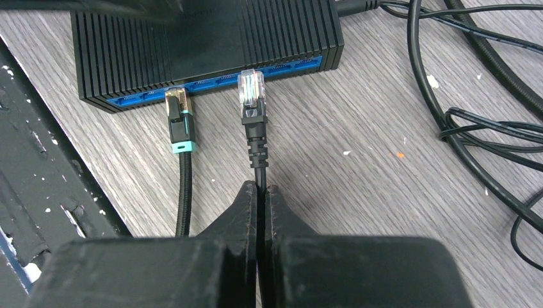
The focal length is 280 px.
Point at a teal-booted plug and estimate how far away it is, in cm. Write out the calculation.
Position in the image: (178, 101)
Endpoints: (177, 87), (184, 151)
Span in pixels = √((184 - 177)² + (151 - 87)²) = 64 px
True span ≈ 3.4 cm
Distance from the camera = focal length × true span / span in pixels = 280 × 3.4 / 64 = 14.9 cm
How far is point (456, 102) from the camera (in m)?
0.154
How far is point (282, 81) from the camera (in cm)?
16.3
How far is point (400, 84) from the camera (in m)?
0.157
